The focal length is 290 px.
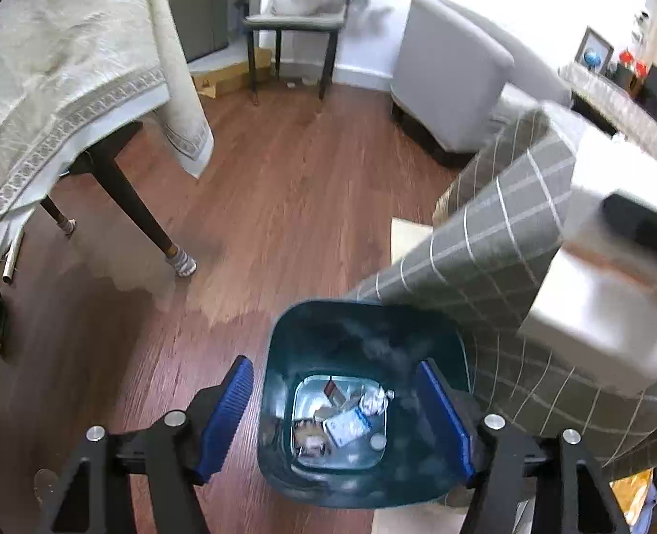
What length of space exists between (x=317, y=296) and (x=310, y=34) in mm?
1438

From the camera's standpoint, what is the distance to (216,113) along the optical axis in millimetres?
1106

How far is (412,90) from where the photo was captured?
974 mm

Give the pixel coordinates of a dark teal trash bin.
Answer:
(284,347)

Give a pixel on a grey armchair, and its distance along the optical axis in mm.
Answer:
[450, 76], 781 mm

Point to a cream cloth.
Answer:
[51, 90]

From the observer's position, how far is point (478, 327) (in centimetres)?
30.6

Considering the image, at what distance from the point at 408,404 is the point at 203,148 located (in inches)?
21.20

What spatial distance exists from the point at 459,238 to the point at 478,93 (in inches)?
31.46

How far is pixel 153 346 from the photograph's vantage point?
53.6 cm

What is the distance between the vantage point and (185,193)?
31.45 inches

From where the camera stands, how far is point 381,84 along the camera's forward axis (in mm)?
1401

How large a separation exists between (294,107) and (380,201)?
0.677 meters

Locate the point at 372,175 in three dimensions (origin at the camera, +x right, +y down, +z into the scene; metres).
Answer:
(0.145, -0.305, 0.933)

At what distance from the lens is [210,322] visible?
58.9 cm

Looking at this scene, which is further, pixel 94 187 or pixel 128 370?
pixel 94 187

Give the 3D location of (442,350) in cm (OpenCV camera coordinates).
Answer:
(14.3, 10.3, 33.6)

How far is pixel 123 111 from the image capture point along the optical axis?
9.19 inches

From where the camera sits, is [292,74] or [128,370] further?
[292,74]

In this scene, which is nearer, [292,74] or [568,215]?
[568,215]
